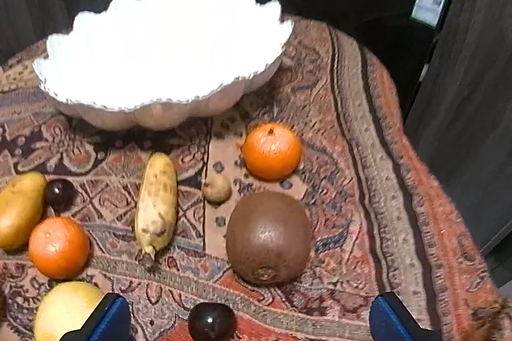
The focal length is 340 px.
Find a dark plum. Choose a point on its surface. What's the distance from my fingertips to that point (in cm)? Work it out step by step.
Where the fingertips would meet: at (251, 294), depth ≈ 12.9 cm
Dark plum: at (211, 323), depth ≈ 18.7 cm
Ahead = object depth − fingertip depth = 18.7 − 12.9 = 5.8 cm
Right of the fingertips ≈ -2.3 cm
Down from the fingertips ≈ 3.5 cm
Total distance = √(ahead² + right² + down²) = √(5.8² + (-2.3)² + 3.5²) = 7.2 cm
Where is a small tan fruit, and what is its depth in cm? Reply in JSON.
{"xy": [217, 187], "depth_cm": 25.4}
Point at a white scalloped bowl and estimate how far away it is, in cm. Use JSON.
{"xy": [162, 77], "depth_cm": 36.1}
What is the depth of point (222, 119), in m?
0.325
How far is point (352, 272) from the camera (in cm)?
23.0
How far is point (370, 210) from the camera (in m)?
0.261
